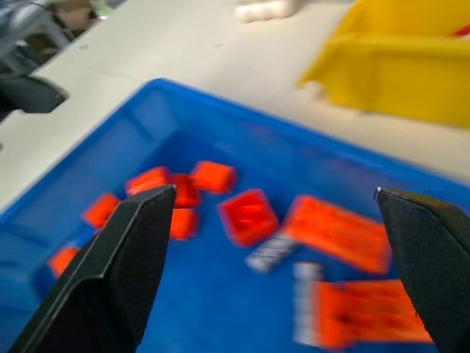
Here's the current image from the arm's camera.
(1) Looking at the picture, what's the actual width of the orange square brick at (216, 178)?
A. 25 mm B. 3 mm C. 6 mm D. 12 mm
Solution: A
